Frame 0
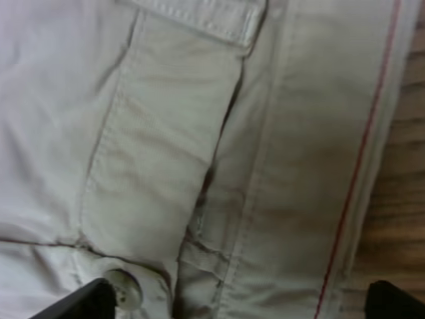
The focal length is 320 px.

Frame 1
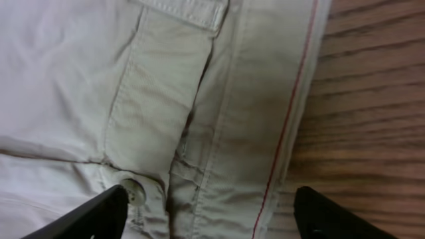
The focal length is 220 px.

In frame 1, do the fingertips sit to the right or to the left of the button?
right
